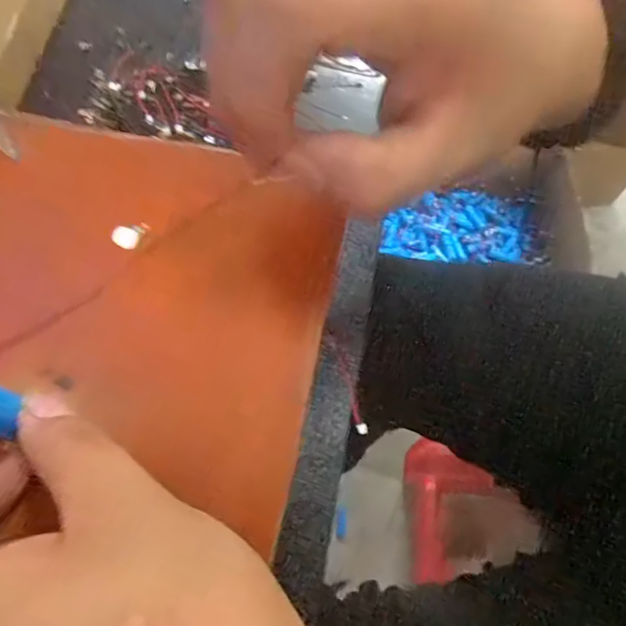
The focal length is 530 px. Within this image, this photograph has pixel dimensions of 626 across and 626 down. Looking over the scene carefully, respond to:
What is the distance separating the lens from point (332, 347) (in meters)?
0.317

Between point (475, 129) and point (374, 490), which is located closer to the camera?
point (475, 129)

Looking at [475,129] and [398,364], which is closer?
[475,129]

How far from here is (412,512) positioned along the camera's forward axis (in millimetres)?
943

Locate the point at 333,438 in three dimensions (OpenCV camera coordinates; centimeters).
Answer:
(1.2, 7.1, 30.1)

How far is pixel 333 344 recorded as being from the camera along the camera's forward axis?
0.317 meters

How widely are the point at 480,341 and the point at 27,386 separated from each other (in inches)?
15.18

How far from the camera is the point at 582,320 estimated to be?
1.467ft

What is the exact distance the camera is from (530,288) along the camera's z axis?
0.461 m

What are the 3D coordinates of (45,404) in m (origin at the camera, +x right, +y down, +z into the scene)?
(-0.084, 0.029, 0.167)

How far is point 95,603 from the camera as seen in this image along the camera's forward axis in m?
0.114

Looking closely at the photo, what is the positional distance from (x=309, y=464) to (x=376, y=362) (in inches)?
8.61

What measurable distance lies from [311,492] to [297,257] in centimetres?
14.7

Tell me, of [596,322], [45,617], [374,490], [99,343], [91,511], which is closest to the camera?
[45,617]

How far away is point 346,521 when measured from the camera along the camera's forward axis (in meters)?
0.929

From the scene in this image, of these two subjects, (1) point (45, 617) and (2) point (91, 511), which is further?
(2) point (91, 511)

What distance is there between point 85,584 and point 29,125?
196 mm

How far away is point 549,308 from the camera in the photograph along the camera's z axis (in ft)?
1.501

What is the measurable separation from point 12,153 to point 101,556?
7.23 inches

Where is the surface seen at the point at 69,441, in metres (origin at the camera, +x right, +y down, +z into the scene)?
(-0.068, 0.036, 0.148)

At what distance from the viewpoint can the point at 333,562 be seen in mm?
889

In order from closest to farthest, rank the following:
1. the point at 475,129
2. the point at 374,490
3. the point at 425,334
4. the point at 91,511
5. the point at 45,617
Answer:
the point at 45,617 → the point at 91,511 → the point at 475,129 → the point at 425,334 → the point at 374,490
